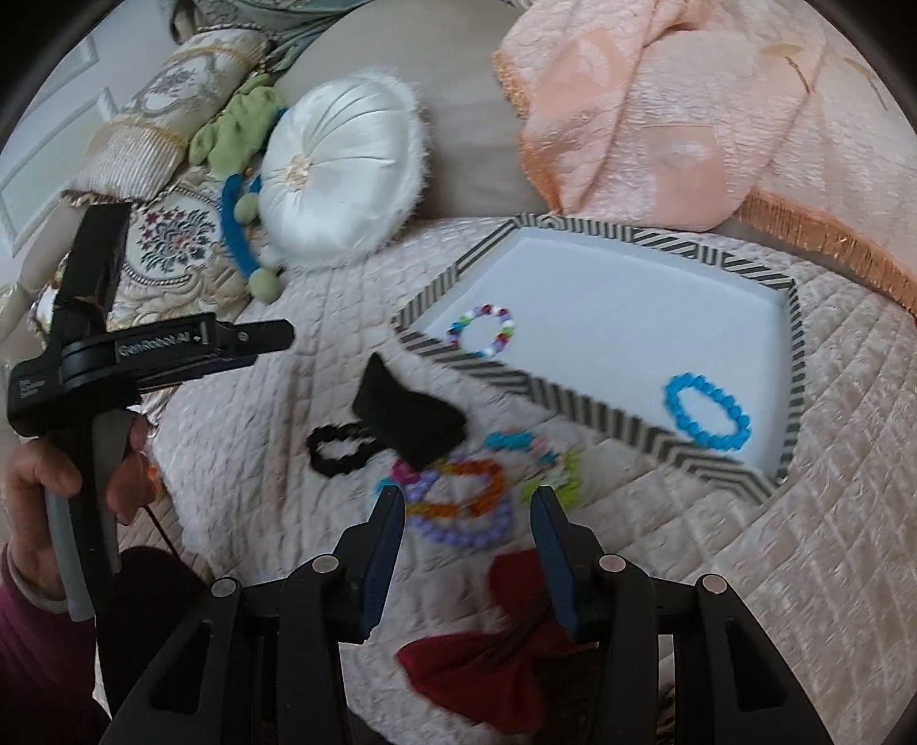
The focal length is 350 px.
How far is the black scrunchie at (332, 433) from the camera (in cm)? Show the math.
Physical size ≈ 3.7 cm
Opposite edges: (341, 425), (352, 471)
Apparent size = √((352 − 341)² + (471 − 425)²) = 47 px
Distance from the camera = focal length × physical size ÷ apparent size = 350 × 3.7 ÷ 47 = 27.6 cm
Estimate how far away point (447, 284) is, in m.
0.348
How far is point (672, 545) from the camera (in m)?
0.166
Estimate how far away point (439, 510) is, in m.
0.218
